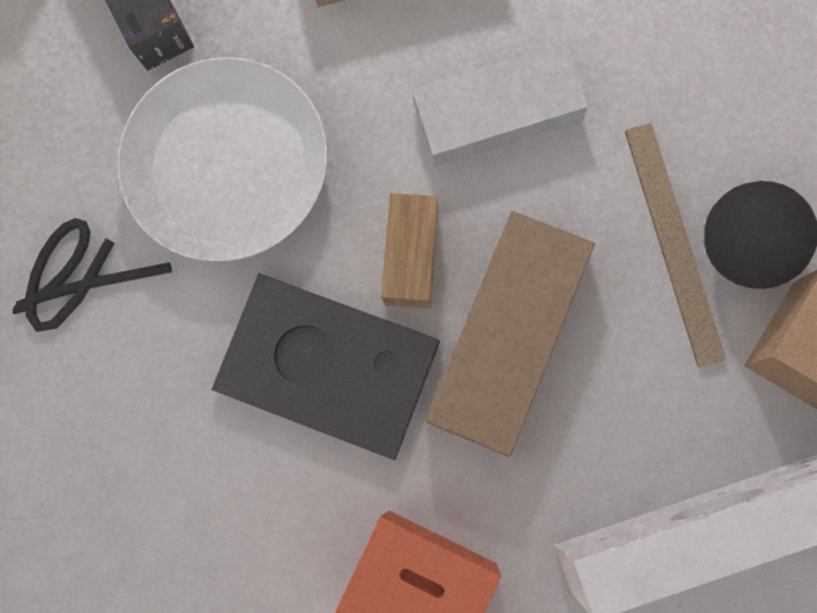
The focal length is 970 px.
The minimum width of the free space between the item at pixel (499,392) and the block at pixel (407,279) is 0.022m.
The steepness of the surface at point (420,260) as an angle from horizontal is 0 deg.
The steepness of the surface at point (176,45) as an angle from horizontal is 90 deg.
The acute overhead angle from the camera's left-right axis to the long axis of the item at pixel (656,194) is 76 deg.
